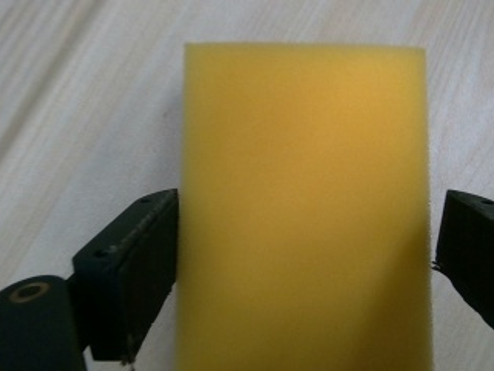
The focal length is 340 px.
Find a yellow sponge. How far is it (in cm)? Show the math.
Position in the image: (301, 282)
Opposite edges: (181, 207), (426, 207)
Apparent size = 426 - 181 = 245 px
Physical size ~ 6.3 cm
Depth = focal length * physical size / apparent size = 340 * 6.3 / 245 = 8.7 cm
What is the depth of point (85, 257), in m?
0.061
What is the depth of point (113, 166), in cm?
12.2
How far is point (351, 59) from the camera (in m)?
0.081
